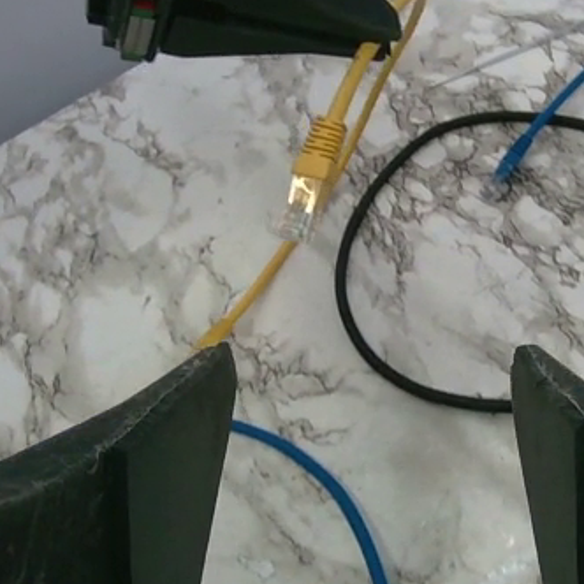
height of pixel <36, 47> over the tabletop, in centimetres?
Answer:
3.7
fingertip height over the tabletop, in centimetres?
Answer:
16.4
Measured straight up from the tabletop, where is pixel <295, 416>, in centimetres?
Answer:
0.0
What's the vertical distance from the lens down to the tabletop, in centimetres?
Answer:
28.8
